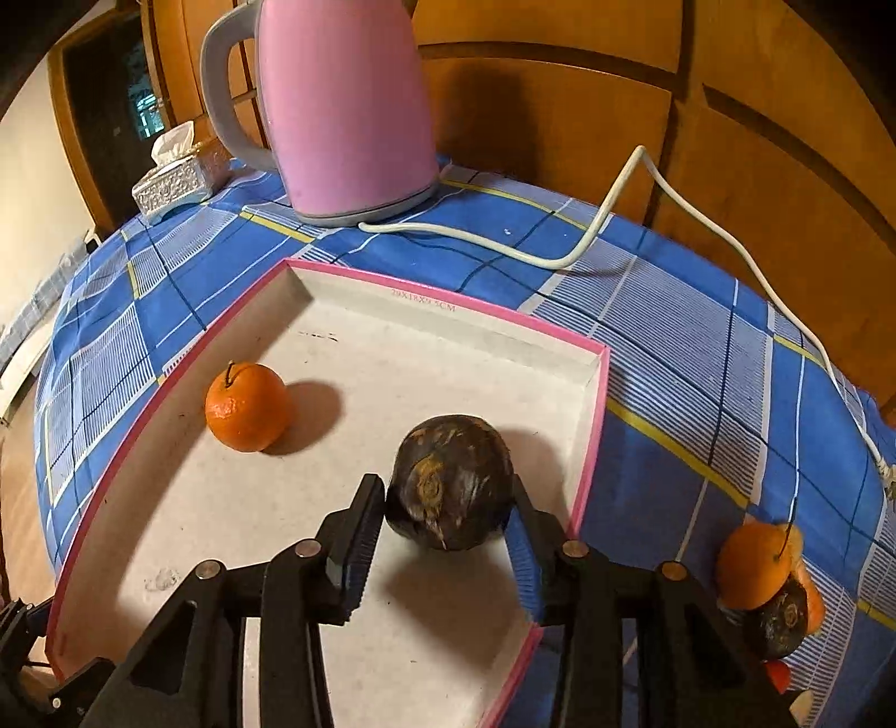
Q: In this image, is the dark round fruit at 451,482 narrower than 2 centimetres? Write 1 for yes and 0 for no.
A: 0
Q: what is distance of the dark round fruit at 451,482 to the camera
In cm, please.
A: approx. 9.9 centimetres
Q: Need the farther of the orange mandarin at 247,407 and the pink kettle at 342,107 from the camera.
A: the pink kettle
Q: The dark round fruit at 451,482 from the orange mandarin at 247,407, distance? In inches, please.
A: approx. 3.3 inches
